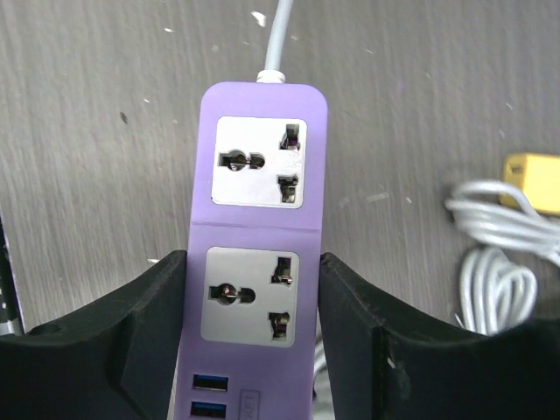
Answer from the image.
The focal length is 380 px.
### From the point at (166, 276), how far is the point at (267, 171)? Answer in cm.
About 5.0 centimetres apart.

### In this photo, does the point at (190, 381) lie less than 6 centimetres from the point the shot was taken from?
no

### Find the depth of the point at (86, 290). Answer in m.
That's 0.257 metres.

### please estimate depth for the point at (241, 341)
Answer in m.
0.128 metres, roughly.

